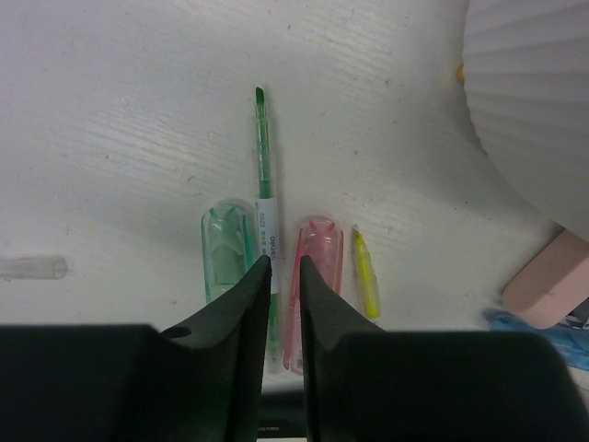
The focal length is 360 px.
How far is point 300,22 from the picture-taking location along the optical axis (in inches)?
5.50

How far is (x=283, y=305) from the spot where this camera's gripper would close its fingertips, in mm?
40

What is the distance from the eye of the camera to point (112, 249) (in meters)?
0.176

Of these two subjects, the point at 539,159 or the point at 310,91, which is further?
the point at 310,91

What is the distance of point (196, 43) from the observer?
0.143 metres

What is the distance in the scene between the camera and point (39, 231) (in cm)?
17.4

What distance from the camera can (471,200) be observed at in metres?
0.163

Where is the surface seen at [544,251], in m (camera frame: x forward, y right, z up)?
(0.166, 0.114, -0.013)

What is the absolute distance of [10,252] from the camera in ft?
0.586

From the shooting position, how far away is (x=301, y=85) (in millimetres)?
148

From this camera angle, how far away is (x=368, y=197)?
0.538ft

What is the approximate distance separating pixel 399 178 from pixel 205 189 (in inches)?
3.47

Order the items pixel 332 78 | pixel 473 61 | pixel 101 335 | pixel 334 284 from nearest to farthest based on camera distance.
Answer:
pixel 101 335 < pixel 473 61 < pixel 332 78 < pixel 334 284

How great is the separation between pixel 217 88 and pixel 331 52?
0.161ft

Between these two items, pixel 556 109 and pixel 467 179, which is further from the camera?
pixel 467 179

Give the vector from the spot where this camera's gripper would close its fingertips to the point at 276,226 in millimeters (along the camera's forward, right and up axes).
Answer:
(21, -3, 23)

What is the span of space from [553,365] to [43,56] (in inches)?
7.50

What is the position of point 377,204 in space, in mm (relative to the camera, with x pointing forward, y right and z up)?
(165, 36, 9)

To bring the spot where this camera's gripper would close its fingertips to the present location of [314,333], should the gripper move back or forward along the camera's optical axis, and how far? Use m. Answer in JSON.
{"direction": "back", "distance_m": 0.071}

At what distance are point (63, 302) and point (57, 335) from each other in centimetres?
18.7

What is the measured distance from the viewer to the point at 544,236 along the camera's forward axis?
0.168m

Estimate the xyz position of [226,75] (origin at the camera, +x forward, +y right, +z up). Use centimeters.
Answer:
(14.7, -3.0, 6.1)

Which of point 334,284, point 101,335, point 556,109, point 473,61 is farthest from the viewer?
point 334,284

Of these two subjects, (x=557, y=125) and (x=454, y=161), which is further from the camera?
(x=454, y=161)

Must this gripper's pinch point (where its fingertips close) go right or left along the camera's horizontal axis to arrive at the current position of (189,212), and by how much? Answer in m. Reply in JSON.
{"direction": "left", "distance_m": 0.044}

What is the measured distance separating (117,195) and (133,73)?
0.181 ft
